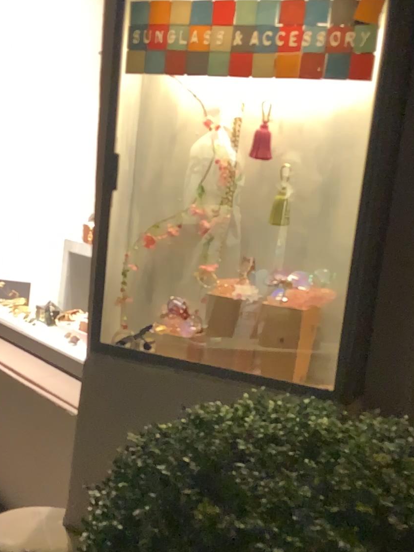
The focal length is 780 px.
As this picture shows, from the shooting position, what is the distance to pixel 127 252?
2.22 metres

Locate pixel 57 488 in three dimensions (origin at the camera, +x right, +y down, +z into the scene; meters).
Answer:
(-0.54, 0.77, 2.79)

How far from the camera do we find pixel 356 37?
1.78 m

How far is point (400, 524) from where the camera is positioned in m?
1.26

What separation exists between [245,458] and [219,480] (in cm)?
7

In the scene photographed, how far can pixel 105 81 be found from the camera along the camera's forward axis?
2124 mm

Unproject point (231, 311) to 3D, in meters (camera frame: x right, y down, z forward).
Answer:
(0.06, 0.09, 2.07)

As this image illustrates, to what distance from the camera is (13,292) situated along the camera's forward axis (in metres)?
4.20

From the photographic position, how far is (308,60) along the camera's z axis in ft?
5.96

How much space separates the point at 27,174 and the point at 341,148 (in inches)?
101

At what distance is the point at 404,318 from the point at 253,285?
1.34 ft

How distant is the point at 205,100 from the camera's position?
2126 millimetres

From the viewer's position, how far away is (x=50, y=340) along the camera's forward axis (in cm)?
341

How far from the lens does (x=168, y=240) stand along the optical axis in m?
2.19

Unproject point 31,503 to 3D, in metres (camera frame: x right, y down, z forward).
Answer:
(-0.66, 0.86, 2.90)
